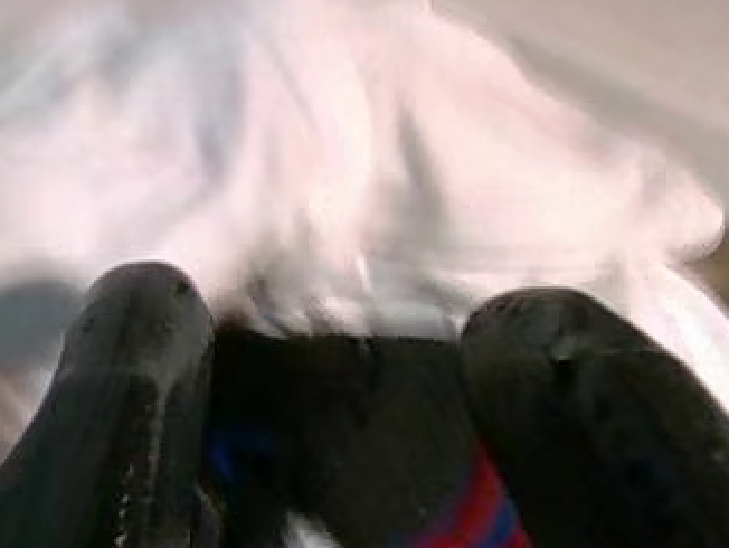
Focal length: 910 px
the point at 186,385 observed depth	80 millimetres
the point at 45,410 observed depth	70 millimetres
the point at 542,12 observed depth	395 millimetres
